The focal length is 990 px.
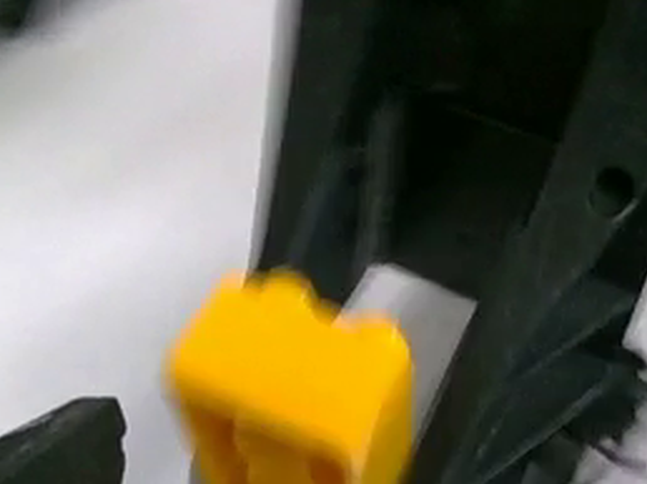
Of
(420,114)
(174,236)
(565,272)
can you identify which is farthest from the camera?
(174,236)

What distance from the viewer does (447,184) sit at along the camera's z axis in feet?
0.731

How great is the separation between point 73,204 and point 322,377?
451 millimetres

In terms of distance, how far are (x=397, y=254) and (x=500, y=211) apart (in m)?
0.033

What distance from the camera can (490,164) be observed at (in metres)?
0.214

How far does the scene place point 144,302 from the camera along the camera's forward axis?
566mm

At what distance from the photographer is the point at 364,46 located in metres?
0.187

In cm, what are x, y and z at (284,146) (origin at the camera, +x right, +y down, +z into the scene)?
(-0.7, -1.8, 19.3)

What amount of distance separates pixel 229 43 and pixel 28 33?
0.154 m

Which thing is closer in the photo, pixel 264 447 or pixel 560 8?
pixel 264 447

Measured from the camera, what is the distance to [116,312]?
552mm

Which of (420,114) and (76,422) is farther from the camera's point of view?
(420,114)

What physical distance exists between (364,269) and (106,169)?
40.4 cm

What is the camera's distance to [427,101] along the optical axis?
214 millimetres

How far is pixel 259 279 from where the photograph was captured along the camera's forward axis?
0.190m

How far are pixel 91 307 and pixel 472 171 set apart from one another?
367 mm

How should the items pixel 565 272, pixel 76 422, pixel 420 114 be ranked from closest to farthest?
pixel 76 422, pixel 565 272, pixel 420 114

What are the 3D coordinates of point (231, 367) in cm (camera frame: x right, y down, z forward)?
(-1.3, 1.9, 14.8)

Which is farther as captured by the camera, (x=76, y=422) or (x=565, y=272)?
(x=565, y=272)

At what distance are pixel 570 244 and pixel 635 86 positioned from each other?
2.9 cm

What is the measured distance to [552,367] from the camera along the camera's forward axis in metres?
0.207

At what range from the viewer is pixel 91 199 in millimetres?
581

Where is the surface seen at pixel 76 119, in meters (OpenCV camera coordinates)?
(-0.144, -0.071, 0.606)
